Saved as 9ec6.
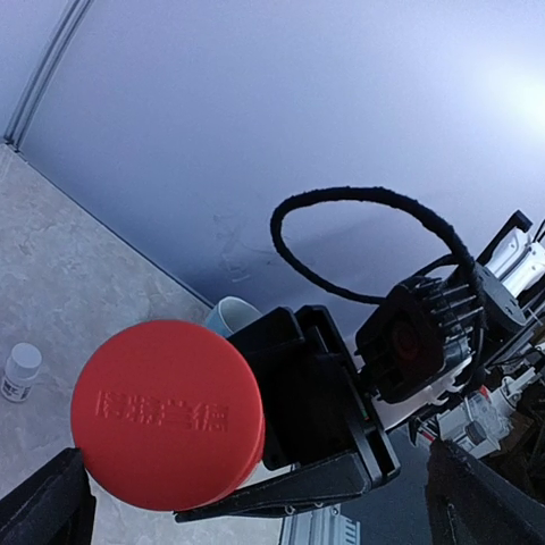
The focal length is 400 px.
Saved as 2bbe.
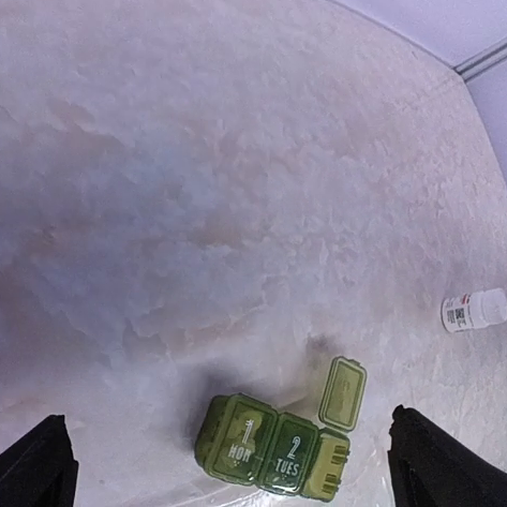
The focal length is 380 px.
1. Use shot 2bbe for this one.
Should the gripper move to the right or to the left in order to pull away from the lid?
left
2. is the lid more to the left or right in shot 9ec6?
left
